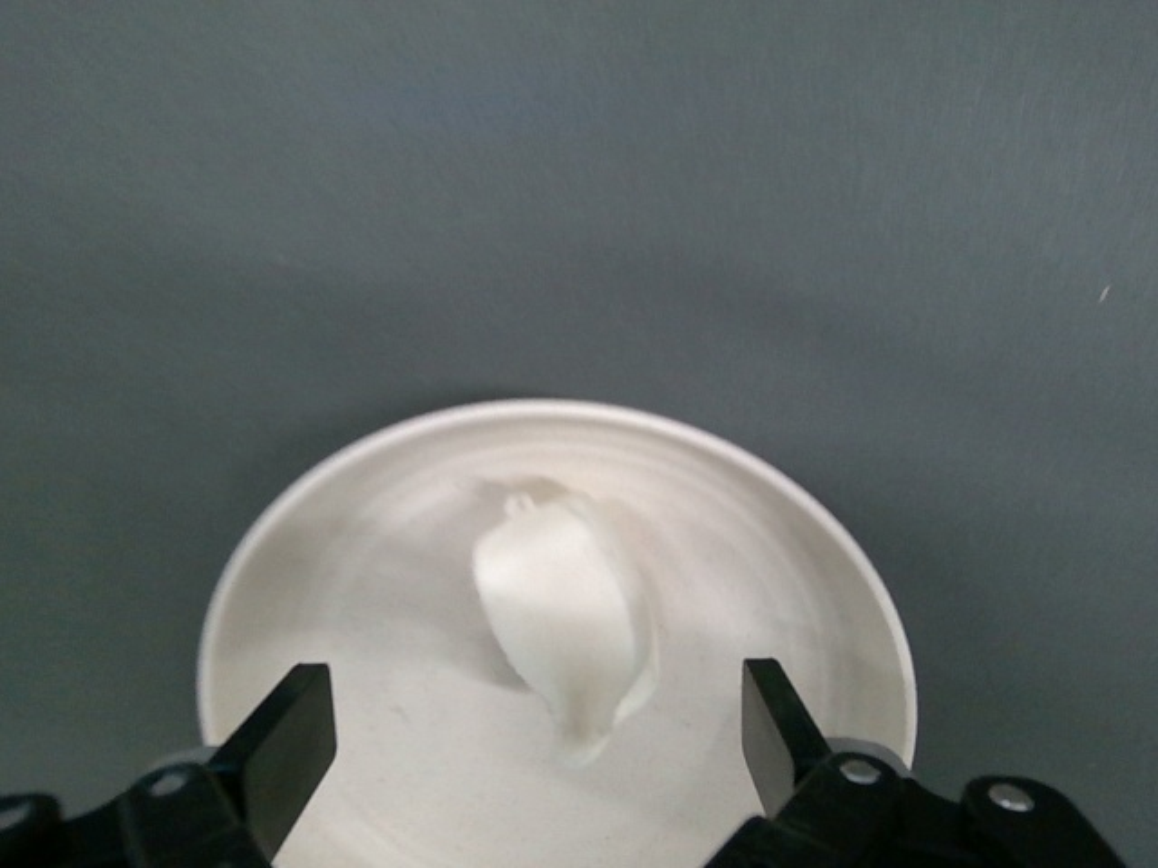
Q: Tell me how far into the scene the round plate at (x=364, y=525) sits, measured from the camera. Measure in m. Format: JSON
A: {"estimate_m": 0.191}
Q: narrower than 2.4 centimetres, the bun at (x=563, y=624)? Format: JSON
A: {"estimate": false}
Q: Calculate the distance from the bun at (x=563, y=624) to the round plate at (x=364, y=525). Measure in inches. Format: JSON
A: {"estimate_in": 2.4}
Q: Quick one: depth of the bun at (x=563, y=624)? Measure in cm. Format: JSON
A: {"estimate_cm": 19.8}
